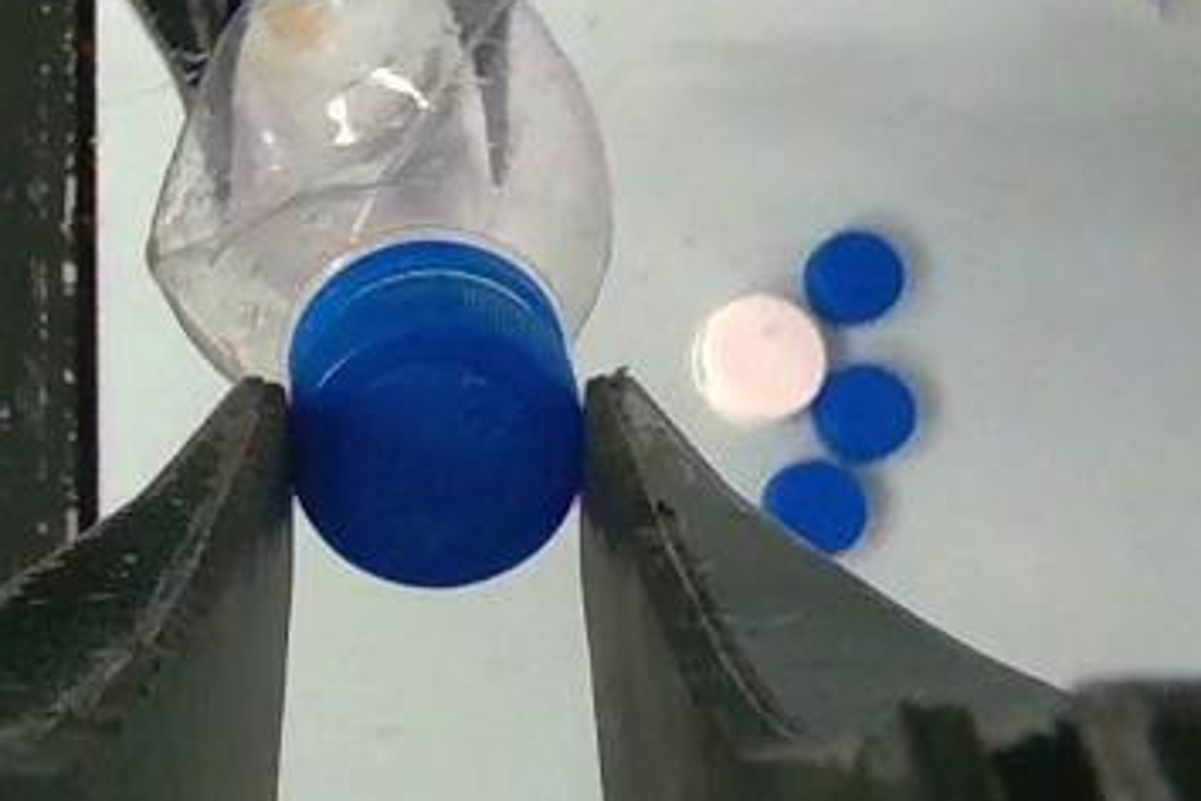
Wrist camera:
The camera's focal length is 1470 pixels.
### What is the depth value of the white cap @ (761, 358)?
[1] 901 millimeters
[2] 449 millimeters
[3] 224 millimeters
2

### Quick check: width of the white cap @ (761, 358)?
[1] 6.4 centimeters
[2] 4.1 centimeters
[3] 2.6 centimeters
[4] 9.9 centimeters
2

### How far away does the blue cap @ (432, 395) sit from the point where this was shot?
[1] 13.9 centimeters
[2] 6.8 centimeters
1

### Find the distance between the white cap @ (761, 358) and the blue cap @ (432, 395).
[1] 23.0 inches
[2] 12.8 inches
2

